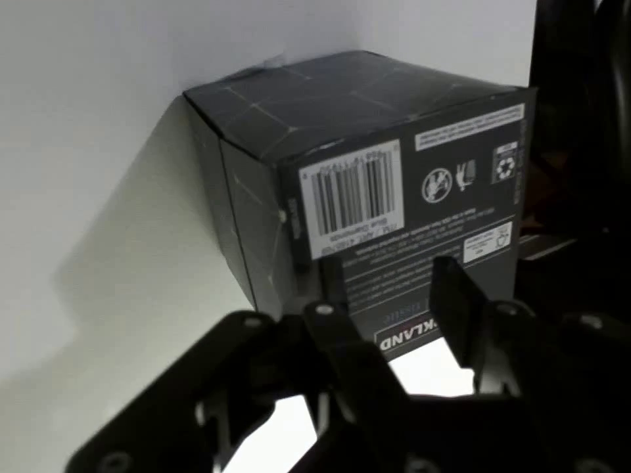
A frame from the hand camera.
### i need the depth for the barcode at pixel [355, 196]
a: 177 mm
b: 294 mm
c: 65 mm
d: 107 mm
a: 177 mm

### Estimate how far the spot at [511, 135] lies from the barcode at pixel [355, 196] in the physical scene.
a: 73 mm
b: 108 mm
a: 73 mm

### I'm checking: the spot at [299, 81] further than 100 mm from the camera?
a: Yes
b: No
a: Yes

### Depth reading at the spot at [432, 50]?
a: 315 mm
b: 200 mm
a: 315 mm

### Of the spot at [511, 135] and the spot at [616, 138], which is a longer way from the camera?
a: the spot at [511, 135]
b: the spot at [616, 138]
b: the spot at [616, 138]

